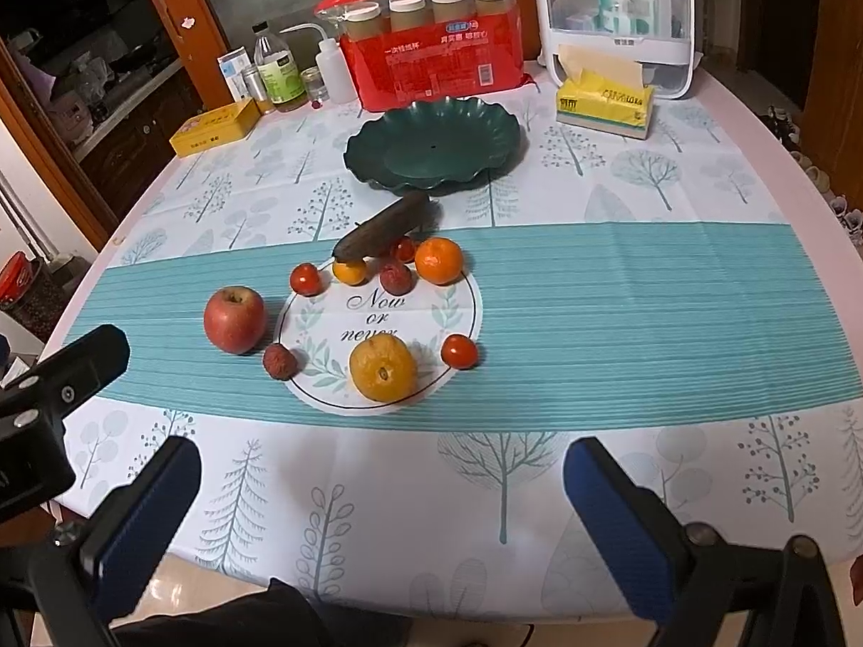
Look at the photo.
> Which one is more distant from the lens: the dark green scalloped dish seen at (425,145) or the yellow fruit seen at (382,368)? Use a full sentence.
Depth comparison of the dark green scalloped dish seen at (425,145) and the yellow fruit seen at (382,368): the farther is the dark green scalloped dish.
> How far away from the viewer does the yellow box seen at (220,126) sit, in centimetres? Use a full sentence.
In this image, the depth of the yellow box seen at (220,126) is roughly 77.1 cm.
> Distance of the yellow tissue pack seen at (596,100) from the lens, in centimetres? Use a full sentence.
From where the picture was taken, the yellow tissue pack seen at (596,100) is about 48.8 cm away.
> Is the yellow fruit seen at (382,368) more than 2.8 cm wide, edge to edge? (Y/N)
Y.
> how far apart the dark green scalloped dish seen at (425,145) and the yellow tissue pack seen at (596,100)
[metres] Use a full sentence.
distance from the dark green scalloped dish seen at (425,145) to the yellow tissue pack seen at (596,100) is roughly 0.251 m
